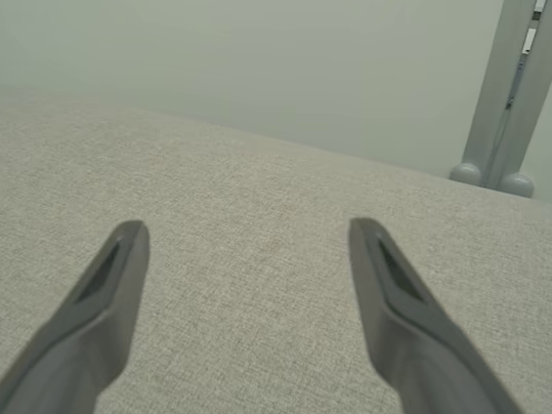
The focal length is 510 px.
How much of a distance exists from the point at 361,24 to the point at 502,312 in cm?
48.7

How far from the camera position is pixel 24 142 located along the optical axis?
414 mm

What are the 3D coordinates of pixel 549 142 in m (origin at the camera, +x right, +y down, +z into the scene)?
(0.335, -0.079, 0.646)

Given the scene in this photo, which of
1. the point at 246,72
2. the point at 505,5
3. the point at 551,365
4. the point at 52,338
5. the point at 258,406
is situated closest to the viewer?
the point at 52,338

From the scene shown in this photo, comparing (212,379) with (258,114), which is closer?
(212,379)

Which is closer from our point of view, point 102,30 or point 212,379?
point 212,379

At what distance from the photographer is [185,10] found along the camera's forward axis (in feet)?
2.471

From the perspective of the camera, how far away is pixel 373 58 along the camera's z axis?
67.9 cm

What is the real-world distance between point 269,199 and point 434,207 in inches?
4.54

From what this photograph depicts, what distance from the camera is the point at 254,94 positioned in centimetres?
77.5

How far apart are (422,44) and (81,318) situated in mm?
649

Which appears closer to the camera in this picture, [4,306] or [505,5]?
[4,306]

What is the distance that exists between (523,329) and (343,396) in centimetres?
10.5

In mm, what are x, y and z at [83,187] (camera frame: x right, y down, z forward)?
(-140, -15, 355)

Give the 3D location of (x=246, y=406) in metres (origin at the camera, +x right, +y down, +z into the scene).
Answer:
(-0.013, 0.084, 0.215)

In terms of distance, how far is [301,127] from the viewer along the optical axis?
30.35 inches

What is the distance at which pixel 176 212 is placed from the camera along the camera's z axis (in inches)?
13.07

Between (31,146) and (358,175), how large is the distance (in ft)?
0.898

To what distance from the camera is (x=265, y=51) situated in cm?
73.4

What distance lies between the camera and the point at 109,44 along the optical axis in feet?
2.771

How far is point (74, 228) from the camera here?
31.3 cm

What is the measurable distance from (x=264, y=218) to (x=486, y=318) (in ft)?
0.458

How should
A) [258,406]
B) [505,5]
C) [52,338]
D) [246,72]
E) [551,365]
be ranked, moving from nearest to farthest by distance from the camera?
[52,338]
[258,406]
[551,365]
[505,5]
[246,72]
